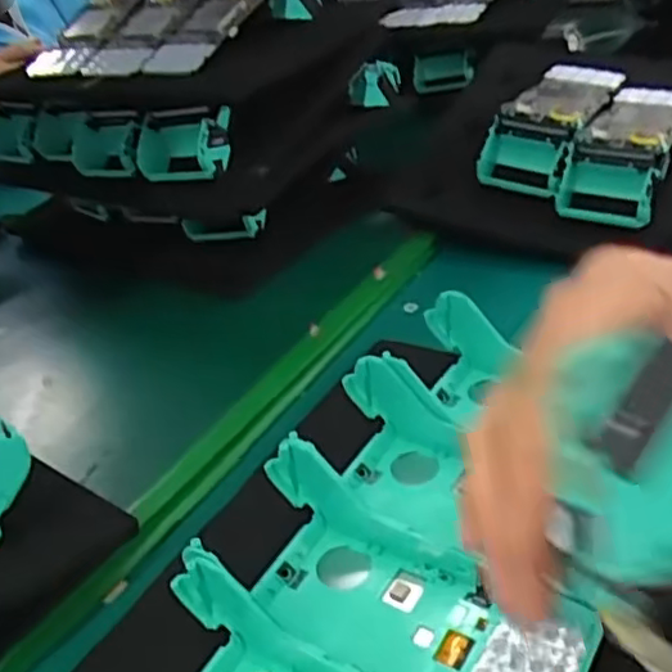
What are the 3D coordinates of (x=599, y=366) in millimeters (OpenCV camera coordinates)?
(60, 7, 172)

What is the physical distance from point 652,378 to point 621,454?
1.8 centimetres

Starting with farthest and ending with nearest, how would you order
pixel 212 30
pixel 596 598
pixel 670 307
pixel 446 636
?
pixel 212 30 > pixel 446 636 > pixel 670 307 > pixel 596 598

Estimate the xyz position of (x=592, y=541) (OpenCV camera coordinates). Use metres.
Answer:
(0.056, 0.044, 0.163)

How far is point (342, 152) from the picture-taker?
704 mm

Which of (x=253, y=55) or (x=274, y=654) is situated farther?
(x=253, y=55)

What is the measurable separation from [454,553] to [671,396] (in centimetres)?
21.5

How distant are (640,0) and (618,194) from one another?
512 millimetres

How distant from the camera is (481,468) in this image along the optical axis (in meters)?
0.227

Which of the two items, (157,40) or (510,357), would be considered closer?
(510,357)

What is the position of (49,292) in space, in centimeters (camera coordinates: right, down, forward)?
(-26.5, -4.0, 69.6)

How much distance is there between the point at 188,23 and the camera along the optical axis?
63.1 cm

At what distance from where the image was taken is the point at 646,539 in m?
0.162

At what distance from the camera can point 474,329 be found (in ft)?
1.562

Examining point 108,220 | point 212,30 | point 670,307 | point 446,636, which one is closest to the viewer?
point 670,307

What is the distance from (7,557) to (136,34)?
0.469 metres

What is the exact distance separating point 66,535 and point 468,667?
0.681 feet

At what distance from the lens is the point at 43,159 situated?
2.218ft

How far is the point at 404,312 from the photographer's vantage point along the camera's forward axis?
0.592 meters

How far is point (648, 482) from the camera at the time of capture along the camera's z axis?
0.539 feet

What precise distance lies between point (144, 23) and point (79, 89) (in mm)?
82

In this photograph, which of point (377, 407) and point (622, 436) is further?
point (377, 407)

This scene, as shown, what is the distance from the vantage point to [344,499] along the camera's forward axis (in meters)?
0.390
